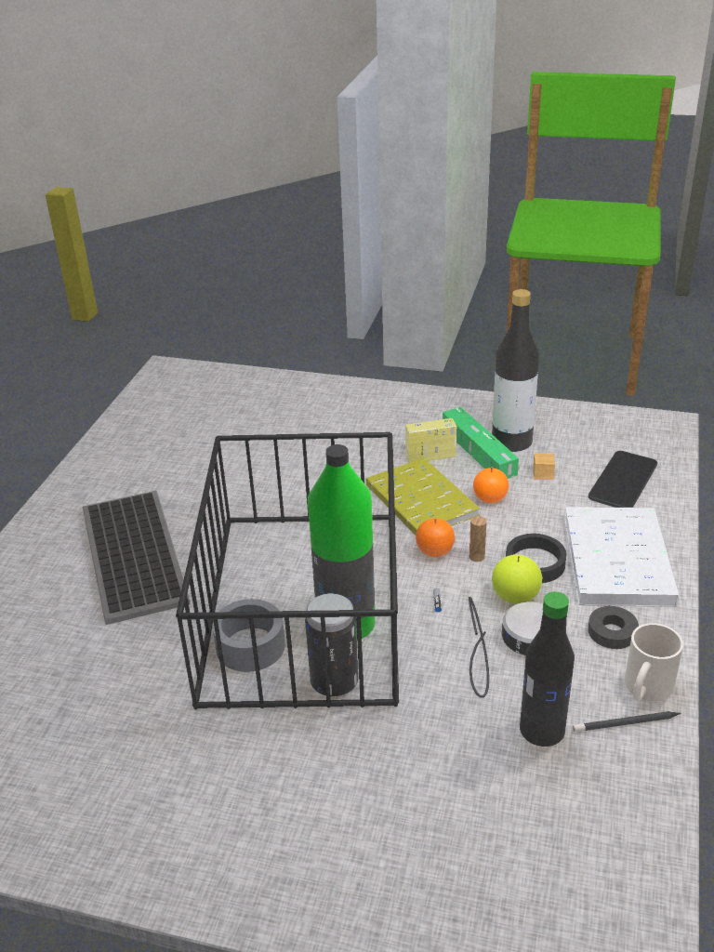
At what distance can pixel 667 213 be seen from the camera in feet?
14.336

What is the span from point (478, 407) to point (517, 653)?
0.671m

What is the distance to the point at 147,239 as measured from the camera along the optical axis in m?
4.326

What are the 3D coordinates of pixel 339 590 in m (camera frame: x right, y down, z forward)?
(-0.024, 0.162, 1.452)

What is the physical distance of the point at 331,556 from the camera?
141.7 centimetres

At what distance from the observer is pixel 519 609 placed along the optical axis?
1505 mm

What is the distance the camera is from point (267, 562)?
65.47 inches

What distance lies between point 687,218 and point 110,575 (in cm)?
269.2

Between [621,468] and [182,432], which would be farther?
[182,432]

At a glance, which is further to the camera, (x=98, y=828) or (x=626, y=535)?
(x=626, y=535)

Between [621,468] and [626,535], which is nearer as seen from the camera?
[626,535]

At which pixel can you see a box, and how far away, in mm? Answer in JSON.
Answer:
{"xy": [482, 443], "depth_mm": 1852}

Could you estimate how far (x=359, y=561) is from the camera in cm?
142.9

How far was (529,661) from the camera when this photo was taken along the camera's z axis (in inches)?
50.36

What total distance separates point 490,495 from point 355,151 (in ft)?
5.805

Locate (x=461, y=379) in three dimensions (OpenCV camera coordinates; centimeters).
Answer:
(33.6, -30.9, 330.3)

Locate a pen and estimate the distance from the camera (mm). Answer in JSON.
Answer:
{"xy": [624, 720], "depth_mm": 1363}

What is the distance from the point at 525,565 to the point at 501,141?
4.125 meters

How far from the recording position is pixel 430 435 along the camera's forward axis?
184.9cm
